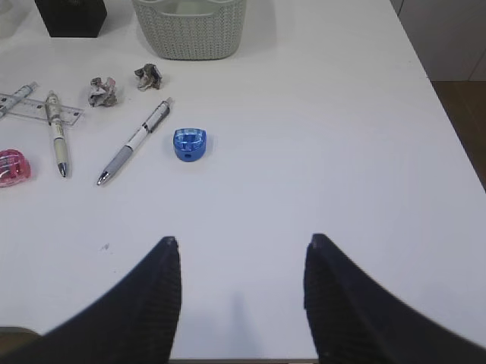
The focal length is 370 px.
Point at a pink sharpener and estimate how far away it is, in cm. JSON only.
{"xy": [14, 164], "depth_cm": 39.9}
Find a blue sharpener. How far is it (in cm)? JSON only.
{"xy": [190, 140], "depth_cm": 42.7}
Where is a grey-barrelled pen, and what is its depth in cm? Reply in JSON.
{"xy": [162, 110], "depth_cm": 46.5}
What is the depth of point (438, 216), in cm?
37.9
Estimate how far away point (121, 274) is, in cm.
34.2
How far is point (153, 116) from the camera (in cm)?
45.6
